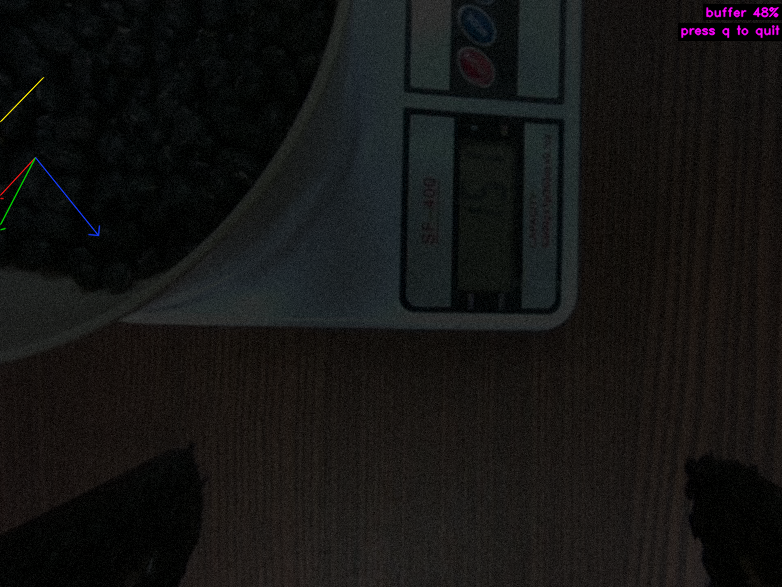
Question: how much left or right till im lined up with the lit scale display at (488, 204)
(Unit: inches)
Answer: Roughly 0.4 inches to the right for the lit scale display at (488, 204).

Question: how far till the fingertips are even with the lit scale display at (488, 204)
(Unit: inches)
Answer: 4.1 inches more.

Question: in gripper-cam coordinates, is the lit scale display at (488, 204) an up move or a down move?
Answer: Direction: up.

